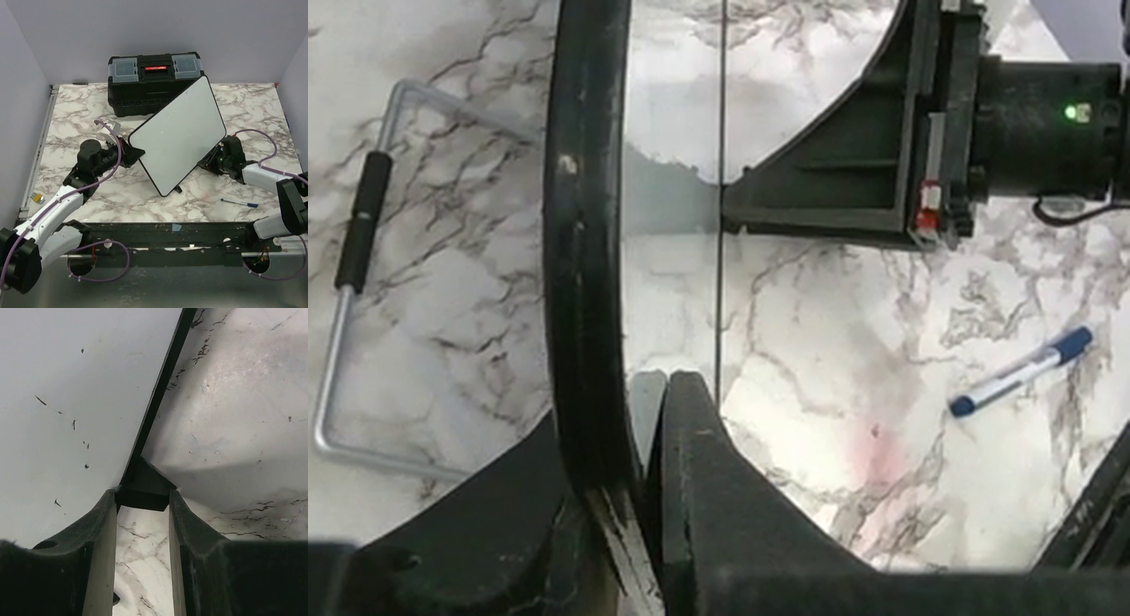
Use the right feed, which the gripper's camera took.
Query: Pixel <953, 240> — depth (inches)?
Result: The camera is 16.3 in from pixel <953, 240>.
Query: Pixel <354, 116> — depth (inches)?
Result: The camera is 13.9 in from pixel <354, 116>.
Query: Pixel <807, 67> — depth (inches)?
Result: The camera is 21.0 in from pixel <807, 67>.
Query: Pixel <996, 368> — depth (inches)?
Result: The camera is 20.9 in from pixel <996, 368>.
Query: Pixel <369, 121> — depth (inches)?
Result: The camera is 14.0 in from pixel <369, 121>.
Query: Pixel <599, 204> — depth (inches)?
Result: The camera is 3.0 in from pixel <599, 204>.
